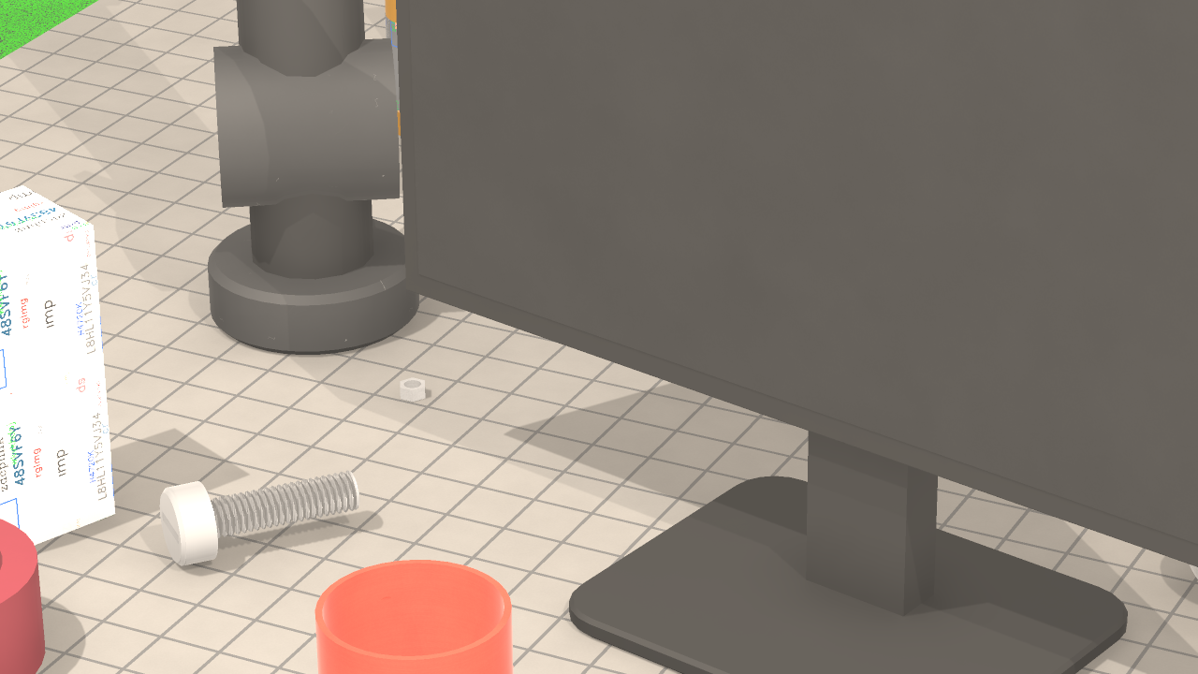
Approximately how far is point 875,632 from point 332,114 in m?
0.432

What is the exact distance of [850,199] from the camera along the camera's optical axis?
1676 mm

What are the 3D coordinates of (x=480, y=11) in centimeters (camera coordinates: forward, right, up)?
(177.7, -5.5, 15.1)

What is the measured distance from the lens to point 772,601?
1.773 metres

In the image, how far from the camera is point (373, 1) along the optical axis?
8.133 ft

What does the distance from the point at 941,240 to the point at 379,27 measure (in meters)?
0.851

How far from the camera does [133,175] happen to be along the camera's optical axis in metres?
2.236

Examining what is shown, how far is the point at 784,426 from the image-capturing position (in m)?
1.949

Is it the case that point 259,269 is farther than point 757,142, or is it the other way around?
point 259,269

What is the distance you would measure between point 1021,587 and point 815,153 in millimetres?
244

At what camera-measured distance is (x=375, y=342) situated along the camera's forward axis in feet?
6.679

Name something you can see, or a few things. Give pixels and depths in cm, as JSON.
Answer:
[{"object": "bolt", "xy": [246, 511], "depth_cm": 182.8}]

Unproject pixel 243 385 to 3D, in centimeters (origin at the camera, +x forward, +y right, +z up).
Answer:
(199.6, -18.5, -2.5)

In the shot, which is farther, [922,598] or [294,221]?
[294,221]

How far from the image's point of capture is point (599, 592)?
178.2 cm

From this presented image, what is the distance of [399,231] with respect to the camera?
6.825 feet

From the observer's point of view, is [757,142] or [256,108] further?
[256,108]

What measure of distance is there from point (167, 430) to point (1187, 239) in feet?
1.985
